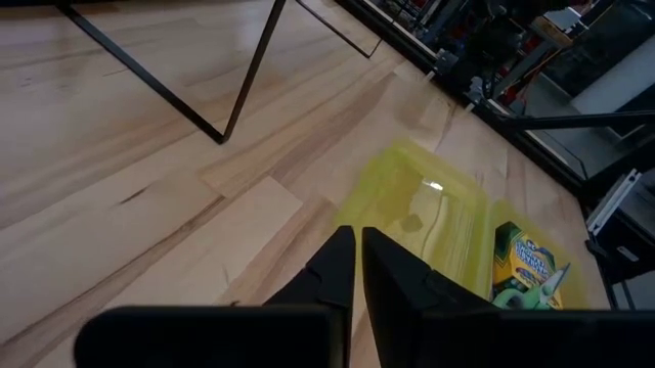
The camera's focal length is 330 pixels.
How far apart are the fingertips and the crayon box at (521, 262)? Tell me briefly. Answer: roughly 12.6 in
